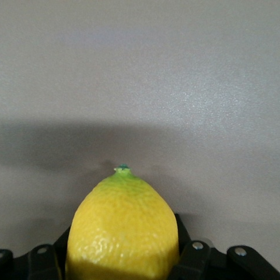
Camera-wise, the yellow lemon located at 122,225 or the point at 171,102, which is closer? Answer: The yellow lemon located at 122,225.
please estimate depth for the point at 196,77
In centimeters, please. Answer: 14.8 centimeters.
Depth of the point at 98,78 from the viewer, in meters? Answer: 0.149 meters.
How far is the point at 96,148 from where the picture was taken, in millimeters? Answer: 152 millimeters.
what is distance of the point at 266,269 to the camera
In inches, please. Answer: 3.6 inches.
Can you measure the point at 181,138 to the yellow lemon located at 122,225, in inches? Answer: 3.0 inches.
